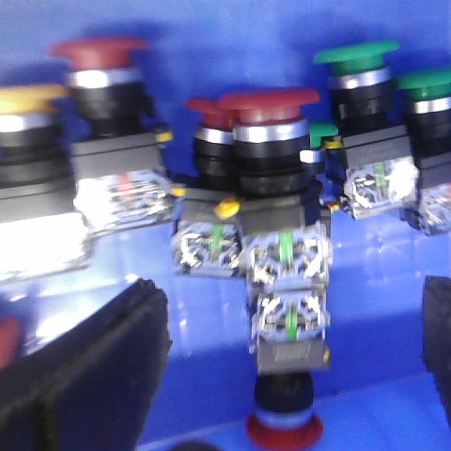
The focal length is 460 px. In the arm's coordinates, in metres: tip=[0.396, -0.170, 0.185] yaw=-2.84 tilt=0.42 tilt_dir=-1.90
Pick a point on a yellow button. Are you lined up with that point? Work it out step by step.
Yellow button: pixel (32, 98)
Going straight down, the gripper lands at: (235, 277)
Error right in the image ≈ -0.077 m
Error up in the image ≈ 0.068 m
Image right, in the arm's axes = (cos(yaw), sin(yaw)) = (cos(-2.84), sin(-2.84)) = (-0.955, -0.297)
Image up, in the arm's axes = (-sin(yaw), cos(yaw)) = (0.297, -0.955)
Move = error right × image right + error up × image up = -0.077 × (-0.955, -0.297) + 0.068 × (0.297, -0.955) = (0.094, -0.042) m
Target = tip + move = (0.396, -0.170) + (0.094, -0.042) = (0.490, -0.212) m
Distance to move = √(0.094² + (-0.042)²) = 0.103 m
Lined up (within 0.02 m)? 0.103 ≥ 0.02, so no
